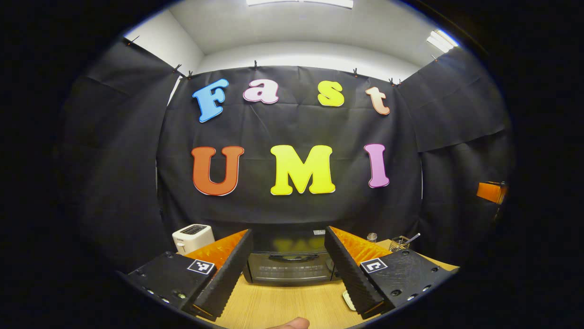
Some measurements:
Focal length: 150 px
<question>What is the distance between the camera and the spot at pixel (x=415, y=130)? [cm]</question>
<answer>roughly 80.4cm</answer>
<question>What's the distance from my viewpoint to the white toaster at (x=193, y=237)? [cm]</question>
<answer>roughly 42.7cm</answer>
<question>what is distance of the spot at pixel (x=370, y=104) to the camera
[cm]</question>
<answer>roughly 88.5cm</answer>
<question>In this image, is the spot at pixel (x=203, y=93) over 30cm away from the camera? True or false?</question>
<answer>true</answer>
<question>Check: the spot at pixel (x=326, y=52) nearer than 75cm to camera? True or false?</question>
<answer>false</answer>
